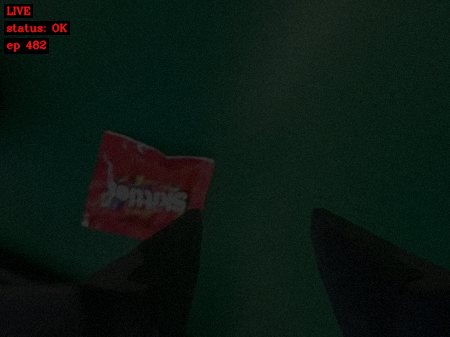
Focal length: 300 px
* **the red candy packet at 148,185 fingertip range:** 128 millimeters
